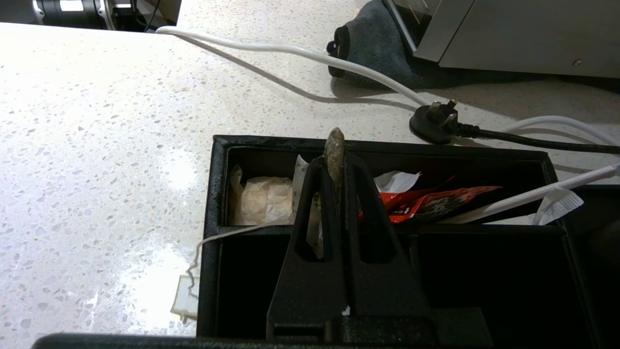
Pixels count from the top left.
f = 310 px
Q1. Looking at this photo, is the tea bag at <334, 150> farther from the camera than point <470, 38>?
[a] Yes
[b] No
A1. b

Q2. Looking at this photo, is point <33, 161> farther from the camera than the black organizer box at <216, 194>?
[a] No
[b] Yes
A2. b

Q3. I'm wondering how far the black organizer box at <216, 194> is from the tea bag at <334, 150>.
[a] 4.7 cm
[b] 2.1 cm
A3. a

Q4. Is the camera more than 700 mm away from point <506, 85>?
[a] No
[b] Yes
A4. a

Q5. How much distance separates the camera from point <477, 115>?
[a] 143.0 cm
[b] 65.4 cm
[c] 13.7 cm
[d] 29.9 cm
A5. d

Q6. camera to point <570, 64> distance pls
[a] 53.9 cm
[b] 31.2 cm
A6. b

